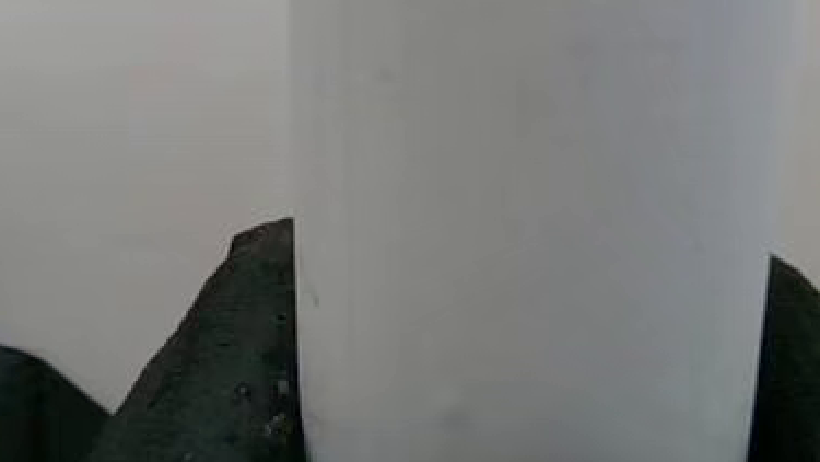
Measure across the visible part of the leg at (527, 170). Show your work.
True size ≈ 3.3 cm
Opposite edges: (298, 170), (772, 170)
Size in pixels = 772 - 298 = 474 px
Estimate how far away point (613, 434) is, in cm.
5.8
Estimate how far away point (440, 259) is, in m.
0.057
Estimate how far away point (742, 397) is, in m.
0.064
